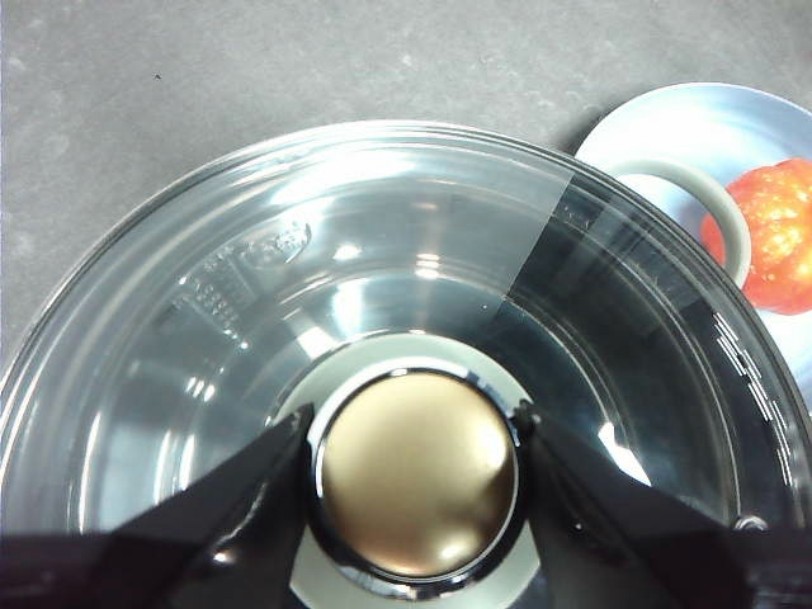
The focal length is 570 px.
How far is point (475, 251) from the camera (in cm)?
21.6
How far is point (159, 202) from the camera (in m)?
0.188
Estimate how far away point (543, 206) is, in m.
0.205
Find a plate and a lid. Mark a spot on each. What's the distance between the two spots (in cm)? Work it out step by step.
Plate: at (726, 130), depth ≈ 36.9 cm
Lid: at (350, 246), depth ≈ 21.3 cm
Gap across the image ≈ 24.0 cm
Depth gap = 36.9 - 21.3 = 15.6 cm
Straight-line distance = √(gap across the image² + depth gap²) = √(24.0² + 15.6²) = 28.6 cm
